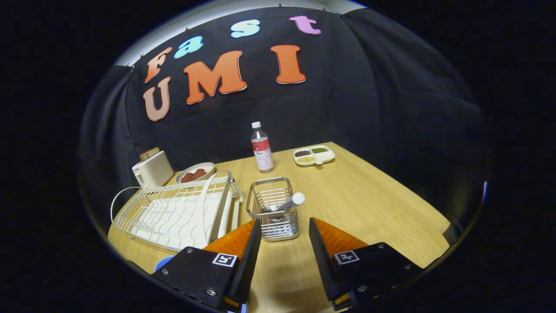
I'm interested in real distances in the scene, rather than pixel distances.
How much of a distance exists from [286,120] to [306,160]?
0.316 metres

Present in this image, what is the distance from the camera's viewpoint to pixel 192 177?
50.7cm

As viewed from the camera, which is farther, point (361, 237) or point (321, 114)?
point (321, 114)

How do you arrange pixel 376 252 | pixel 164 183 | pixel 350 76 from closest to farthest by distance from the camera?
pixel 376 252, pixel 164 183, pixel 350 76

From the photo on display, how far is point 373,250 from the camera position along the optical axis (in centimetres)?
6.0

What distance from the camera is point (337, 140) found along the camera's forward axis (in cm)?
77.4

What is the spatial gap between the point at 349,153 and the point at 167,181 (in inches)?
32.93

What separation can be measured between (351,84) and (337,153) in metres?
0.462

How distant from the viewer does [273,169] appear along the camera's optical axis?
495mm

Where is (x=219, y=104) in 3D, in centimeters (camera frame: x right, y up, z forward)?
(-31.9, 33.7, 62.1)

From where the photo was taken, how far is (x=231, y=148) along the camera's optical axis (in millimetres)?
726

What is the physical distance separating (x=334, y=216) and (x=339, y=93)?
726mm

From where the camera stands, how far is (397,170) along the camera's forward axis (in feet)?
1.535

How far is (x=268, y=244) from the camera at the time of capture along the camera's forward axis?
8.17 inches

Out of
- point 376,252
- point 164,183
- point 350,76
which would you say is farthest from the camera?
point 350,76

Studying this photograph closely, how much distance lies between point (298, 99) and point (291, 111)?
0.084 meters

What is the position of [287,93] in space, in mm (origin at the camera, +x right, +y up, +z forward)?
(28, 396, 636)

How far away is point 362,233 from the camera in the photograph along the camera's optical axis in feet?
0.630

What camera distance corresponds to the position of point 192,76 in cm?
52.1

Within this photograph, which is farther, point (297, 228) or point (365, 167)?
point (365, 167)

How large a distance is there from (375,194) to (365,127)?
48.2 cm

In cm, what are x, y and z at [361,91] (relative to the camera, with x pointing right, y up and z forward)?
(40.4, 41.7, 55.7)

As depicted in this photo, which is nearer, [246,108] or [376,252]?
[376,252]
